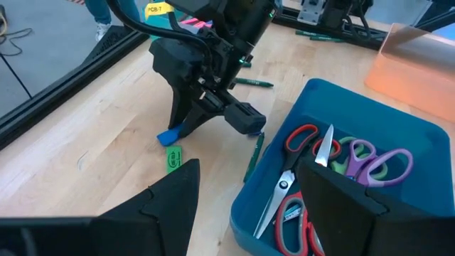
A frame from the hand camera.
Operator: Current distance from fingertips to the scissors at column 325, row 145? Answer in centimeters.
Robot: 23.4 cm
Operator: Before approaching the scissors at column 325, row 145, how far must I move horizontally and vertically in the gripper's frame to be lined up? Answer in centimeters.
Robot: right: 11.9 cm and down: 7.0 cm
